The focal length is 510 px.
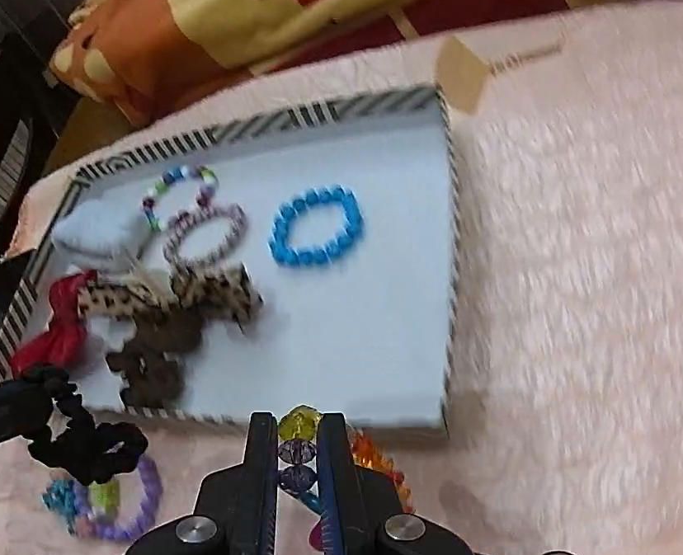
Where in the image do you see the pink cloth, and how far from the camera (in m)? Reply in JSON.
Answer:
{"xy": [651, 374], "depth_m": 0.212}

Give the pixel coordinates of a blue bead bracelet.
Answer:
(318,227)

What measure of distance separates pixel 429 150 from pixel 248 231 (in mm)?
134

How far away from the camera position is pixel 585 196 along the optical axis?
0.277 metres

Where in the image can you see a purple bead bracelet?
(137, 501)

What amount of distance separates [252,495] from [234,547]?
1.4 cm

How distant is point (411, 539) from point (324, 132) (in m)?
0.323

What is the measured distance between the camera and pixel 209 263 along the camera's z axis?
1.099 ft

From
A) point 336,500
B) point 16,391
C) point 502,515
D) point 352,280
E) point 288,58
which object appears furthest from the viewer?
point 288,58

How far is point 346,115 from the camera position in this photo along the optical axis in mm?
345

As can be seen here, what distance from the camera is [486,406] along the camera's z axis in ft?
0.756

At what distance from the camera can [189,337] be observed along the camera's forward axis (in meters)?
0.290

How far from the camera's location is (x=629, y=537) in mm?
175

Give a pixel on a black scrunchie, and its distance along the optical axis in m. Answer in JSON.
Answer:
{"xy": [86, 441], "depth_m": 0.179}

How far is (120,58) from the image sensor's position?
15.03 inches

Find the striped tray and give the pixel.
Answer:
[443,310]

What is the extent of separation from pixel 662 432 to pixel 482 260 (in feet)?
0.440

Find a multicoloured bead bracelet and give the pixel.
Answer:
(298, 430)

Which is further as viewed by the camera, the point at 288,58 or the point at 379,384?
the point at 288,58

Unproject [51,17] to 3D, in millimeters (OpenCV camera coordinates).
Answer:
(-428, -406, 610)

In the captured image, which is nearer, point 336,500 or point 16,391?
point 336,500

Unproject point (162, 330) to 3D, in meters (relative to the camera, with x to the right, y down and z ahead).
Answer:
(-0.104, 0.031, 0.283)

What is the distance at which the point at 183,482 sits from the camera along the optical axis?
0.253 meters
